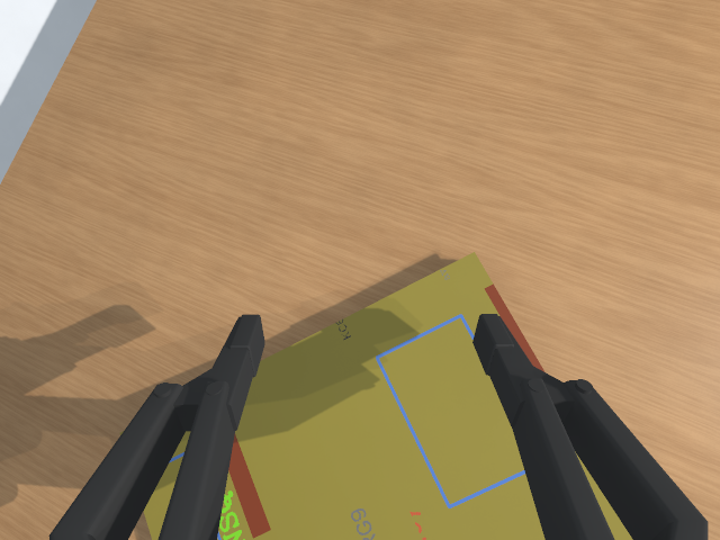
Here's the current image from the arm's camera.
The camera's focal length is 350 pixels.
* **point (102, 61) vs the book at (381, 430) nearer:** book at (381, 430)
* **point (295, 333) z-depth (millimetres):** 187
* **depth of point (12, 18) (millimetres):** 381
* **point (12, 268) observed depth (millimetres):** 221
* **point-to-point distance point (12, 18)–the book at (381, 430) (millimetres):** 559
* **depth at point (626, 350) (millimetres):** 163
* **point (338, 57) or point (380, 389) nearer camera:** point (380, 389)
